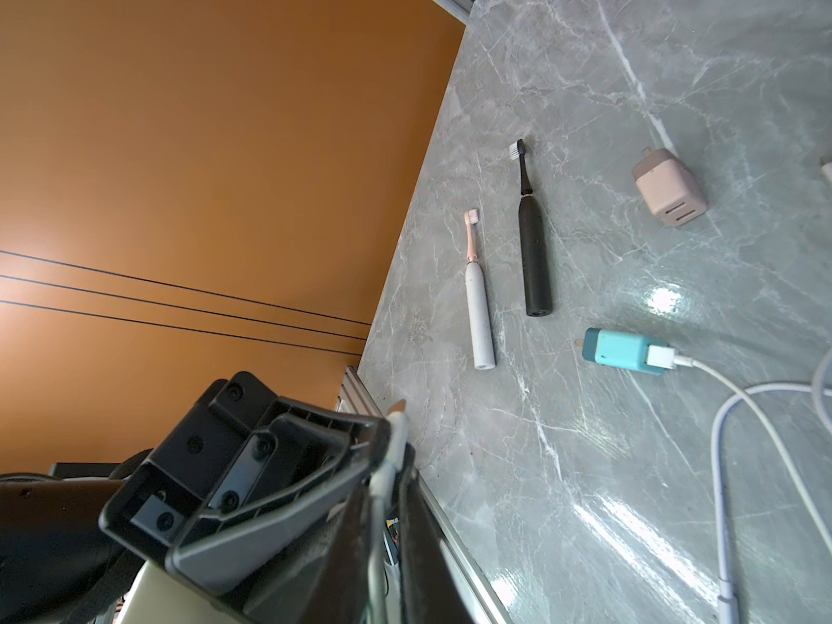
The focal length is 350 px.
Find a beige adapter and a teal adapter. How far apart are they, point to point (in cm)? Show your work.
Beige adapter: pixel (669, 189), depth ≈ 26.4 cm
Teal adapter: pixel (621, 350), depth ≈ 28.1 cm
Offset in the image plane ≈ 11.9 cm
Depth offset = 28.1 - 26.4 = 1.7 cm
Straight-line distance = sqrt(offset in the image plane^2 + depth offset^2) = sqrt(11.9^2 + 1.7^2) = 12.0 cm
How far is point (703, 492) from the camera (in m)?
0.247
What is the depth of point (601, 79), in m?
0.375
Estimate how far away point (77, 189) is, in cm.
52.6
